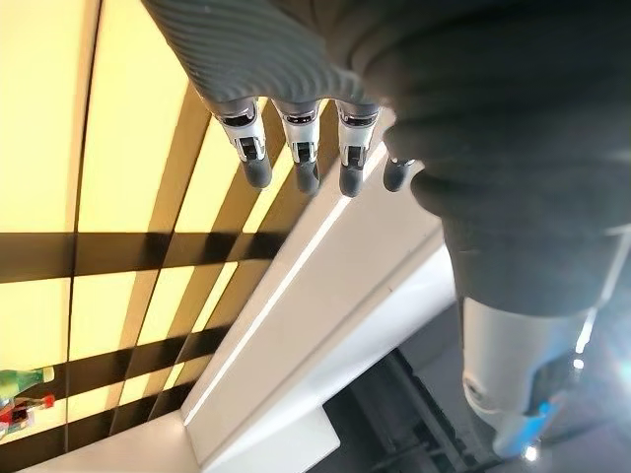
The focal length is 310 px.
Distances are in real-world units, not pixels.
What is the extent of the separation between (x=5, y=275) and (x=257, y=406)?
0.830 metres

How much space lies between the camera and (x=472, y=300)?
0.254 ft

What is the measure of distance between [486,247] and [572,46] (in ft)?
0.121

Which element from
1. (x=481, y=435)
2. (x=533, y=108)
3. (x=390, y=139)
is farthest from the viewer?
(x=481, y=435)

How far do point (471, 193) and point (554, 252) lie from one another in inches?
0.78

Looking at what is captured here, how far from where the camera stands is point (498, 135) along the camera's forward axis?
0.056 metres

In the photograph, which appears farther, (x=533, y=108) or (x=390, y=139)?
(x=390, y=139)

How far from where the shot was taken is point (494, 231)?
6.4 centimetres

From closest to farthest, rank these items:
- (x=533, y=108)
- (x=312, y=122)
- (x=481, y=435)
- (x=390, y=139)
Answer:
(x=533, y=108)
(x=390, y=139)
(x=481, y=435)
(x=312, y=122)

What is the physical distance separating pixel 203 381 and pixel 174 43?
1.654 m

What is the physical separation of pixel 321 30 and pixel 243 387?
52.24 inches

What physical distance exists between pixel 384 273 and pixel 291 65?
657mm

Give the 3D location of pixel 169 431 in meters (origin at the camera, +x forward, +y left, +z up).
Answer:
(1.653, 0.818, -0.946)

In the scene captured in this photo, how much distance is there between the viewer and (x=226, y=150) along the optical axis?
2.426 feet

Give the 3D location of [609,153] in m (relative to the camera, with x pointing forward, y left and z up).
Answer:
(0.051, -0.048, 0.017)

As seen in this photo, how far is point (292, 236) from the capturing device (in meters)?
0.988

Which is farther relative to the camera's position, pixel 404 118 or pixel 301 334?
pixel 301 334

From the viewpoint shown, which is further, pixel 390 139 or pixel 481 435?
pixel 481 435

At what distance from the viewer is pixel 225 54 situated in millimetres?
83

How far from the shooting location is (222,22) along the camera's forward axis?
74 mm

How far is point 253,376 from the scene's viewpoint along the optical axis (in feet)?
3.808

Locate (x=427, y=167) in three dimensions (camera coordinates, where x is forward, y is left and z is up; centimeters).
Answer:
(6.9, -2.4, 2.0)

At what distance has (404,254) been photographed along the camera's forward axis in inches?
26.65
